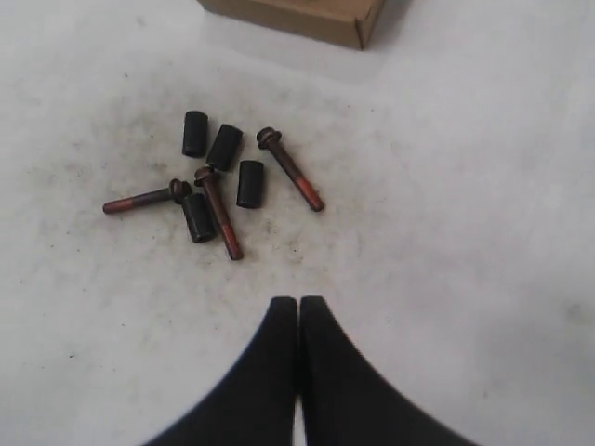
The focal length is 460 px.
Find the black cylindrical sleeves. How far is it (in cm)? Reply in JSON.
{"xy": [249, 182], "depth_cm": 33.1}
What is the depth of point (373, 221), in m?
0.317
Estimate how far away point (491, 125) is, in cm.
31.6
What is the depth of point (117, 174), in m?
0.376
